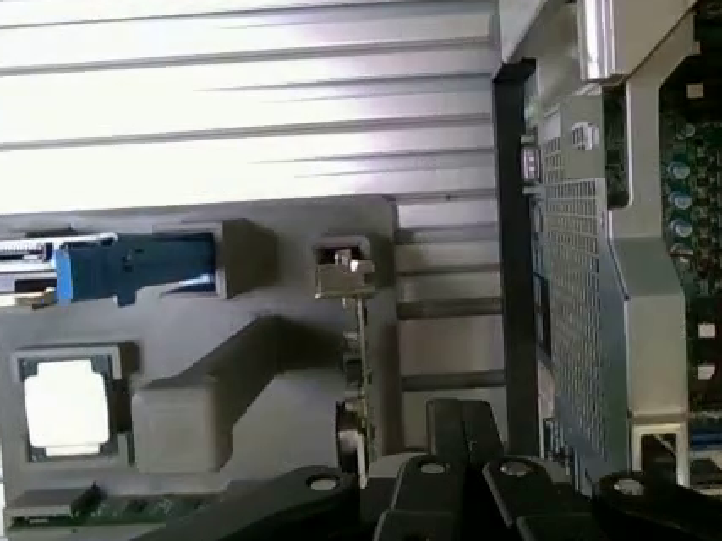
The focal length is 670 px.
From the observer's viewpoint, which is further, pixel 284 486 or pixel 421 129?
pixel 421 129

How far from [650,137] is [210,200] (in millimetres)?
240

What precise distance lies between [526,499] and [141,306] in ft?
0.98

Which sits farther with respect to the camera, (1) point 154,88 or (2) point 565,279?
(1) point 154,88

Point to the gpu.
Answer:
(355, 349)

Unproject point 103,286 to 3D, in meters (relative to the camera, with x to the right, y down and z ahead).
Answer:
(-0.079, 0.005, 0.210)

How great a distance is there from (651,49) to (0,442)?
0.37 meters

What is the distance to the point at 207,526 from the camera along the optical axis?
0.311 feet

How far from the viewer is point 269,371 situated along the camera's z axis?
0.34 meters

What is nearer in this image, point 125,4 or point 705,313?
point 705,313

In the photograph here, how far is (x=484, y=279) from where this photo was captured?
354 mm

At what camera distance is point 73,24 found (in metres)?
0.36

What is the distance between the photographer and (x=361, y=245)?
315mm

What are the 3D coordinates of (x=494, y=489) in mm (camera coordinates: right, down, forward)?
(22, 35, 107)

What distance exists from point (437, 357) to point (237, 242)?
0.399 ft

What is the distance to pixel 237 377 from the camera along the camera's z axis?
0.852 ft

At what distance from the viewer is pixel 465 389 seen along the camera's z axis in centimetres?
36.0

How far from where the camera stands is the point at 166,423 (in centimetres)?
22.1
